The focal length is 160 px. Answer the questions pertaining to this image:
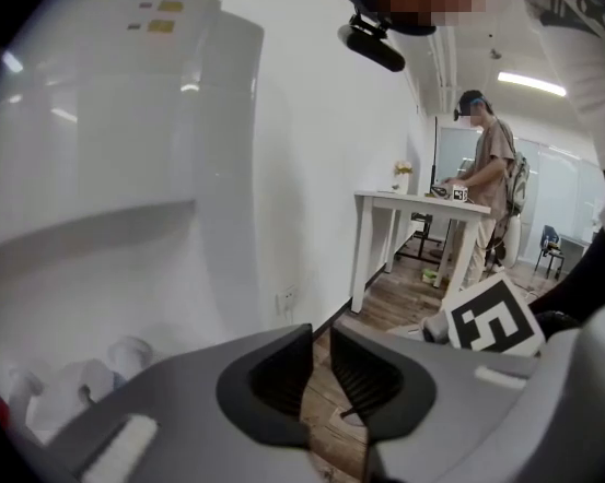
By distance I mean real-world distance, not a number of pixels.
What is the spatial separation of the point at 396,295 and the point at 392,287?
0.108 metres

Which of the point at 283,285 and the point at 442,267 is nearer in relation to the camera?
the point at 283,285

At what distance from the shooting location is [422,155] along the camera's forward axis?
7.085 ft

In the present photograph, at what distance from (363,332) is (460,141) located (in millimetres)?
4110

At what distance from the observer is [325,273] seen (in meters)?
0.718

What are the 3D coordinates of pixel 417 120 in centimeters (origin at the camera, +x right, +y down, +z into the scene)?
(148.3, -165.0, 159.5)

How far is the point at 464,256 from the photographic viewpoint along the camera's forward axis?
485 mm

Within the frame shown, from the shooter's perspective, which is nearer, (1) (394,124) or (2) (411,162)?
(1) (394,124)

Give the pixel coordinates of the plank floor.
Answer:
(336, 449)

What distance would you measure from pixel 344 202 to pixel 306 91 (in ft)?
1.493

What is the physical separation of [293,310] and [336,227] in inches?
15.25

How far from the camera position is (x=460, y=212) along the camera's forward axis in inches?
18.68

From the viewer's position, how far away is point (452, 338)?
0.085 meters

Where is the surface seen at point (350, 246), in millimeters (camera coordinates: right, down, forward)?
(252, 26, 837)

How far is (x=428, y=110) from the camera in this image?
7.421 feet

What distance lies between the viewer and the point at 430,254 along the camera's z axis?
1845 mm

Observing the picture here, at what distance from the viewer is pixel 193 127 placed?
0.816 feet

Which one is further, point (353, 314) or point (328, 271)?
point (353, 314)
